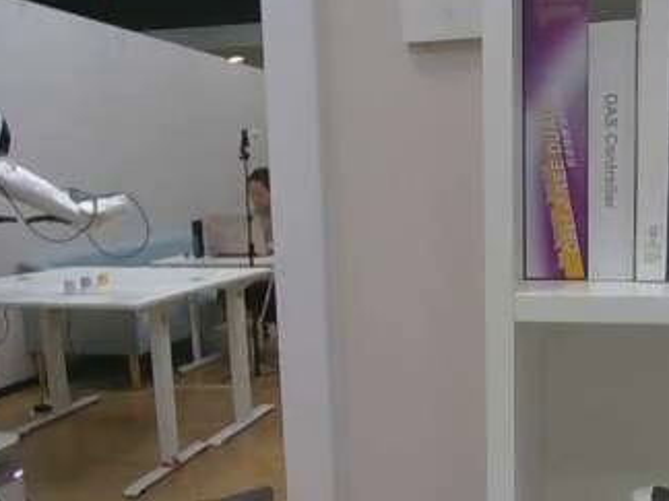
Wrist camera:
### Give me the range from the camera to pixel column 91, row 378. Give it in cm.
Approximately 475 centimeters.

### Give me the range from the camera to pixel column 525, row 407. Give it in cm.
Approximately 57 centimeters.

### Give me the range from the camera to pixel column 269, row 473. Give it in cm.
Approximately 314 centimeters.

